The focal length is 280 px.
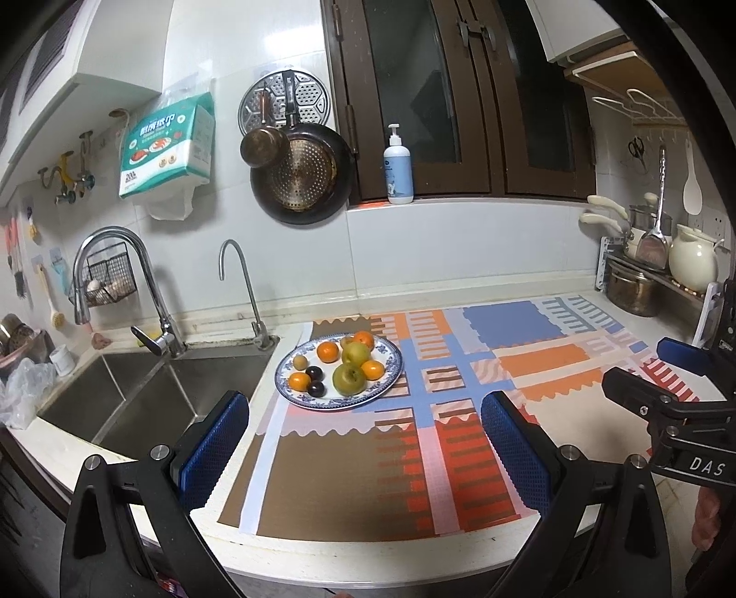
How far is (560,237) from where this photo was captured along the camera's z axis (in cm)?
60.5

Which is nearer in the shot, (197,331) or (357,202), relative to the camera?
(357,202)

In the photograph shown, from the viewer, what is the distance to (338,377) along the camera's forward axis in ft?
1.309

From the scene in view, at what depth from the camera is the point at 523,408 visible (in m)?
0.337

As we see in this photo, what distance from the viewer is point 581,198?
0.612m

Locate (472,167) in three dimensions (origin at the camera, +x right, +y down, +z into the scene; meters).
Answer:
(0.269, -0.363, 0.603)

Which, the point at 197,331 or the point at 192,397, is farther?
the point at 197,331

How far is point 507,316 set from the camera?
580mm

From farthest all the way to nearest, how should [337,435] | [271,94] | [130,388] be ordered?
[130,388]
[271,94]
[337,435]

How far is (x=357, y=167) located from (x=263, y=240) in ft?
0.919

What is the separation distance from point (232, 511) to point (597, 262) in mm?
1010

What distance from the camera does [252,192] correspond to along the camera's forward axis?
564mm

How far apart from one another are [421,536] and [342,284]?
1.794 ft

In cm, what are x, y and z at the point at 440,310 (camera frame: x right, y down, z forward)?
(17.7, -0.6, 64.6)

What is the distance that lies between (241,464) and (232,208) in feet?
1.769

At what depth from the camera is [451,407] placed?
1.203 ft

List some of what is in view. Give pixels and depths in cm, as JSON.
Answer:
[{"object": "green tissue pack", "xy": [167, 145], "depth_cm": 40.6}, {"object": "steel sink", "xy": [138, 396], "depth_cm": 47.5}]

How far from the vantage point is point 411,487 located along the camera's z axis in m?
0.263
